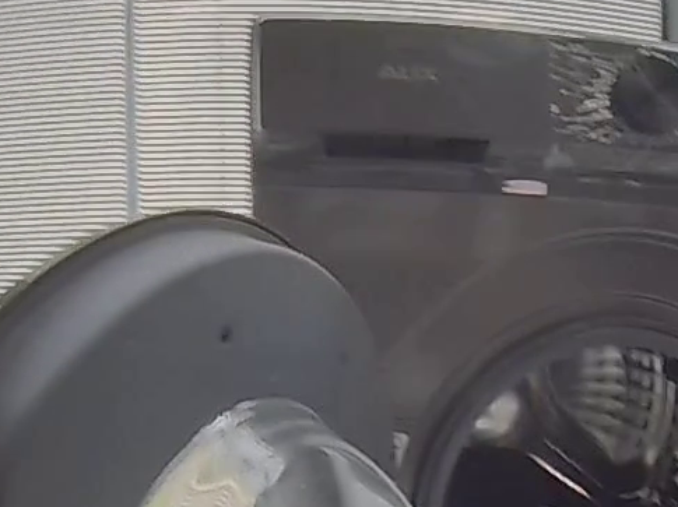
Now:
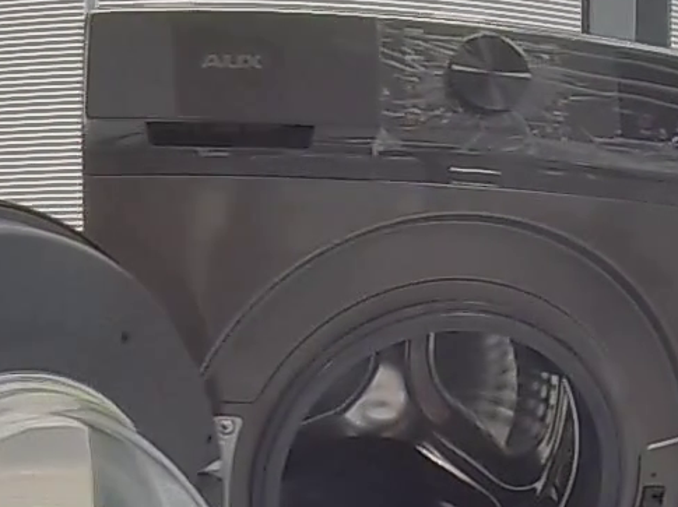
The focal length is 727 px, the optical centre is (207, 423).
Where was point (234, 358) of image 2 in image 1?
[404, 374]
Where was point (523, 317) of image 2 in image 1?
[675, 332]
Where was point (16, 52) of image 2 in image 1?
[100, 58]
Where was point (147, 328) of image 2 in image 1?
[357, 347]
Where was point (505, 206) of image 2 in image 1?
[664, 223]
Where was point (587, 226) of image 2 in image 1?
out of view
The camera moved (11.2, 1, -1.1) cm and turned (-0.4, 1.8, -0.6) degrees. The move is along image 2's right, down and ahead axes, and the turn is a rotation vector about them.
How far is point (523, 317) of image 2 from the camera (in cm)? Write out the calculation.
Same point in image 1: (675, 332)
Lens distortion: too large to triangulate
Estimated depth ~ 54.3 cm
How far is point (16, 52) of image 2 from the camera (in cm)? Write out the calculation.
Same point in image 1: (100, 58)
Lens distortion: too large to triangulate
Estimated depth ~ 109.2 cm
